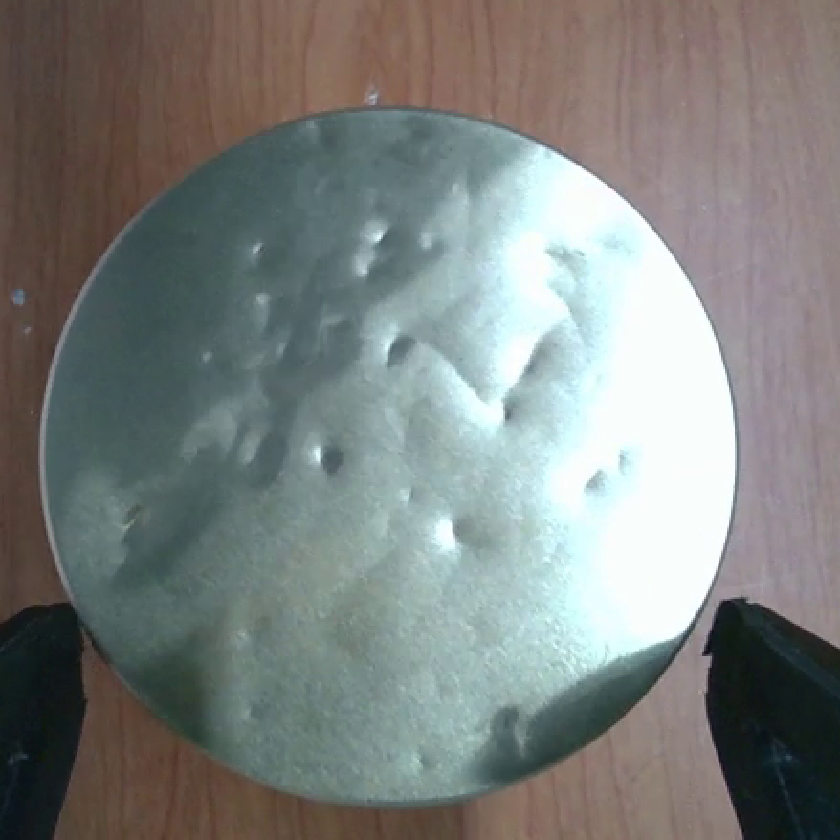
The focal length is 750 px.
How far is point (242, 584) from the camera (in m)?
0.083
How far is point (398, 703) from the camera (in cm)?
8.2
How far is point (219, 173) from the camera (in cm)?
8.9
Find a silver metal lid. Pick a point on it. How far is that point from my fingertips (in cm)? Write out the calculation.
Where the fingertips would meet: at (396, 654), depth ≈ 9.5 cm
Silver metal lid: at (387, 437), depth ≈ 8.5 cm
Forward = object depth - fingertip depth = 8.5 - 9.5 = -1.0 cm
Right of the fingertips ≈ -0.1 cm
Down from the fingertips ≈ -2.8 cm
Straight-line distance = √(forward² + right² + down²) = √((-1.0)² + (-0.1)² + (-2.8)²) = 3.0 cm
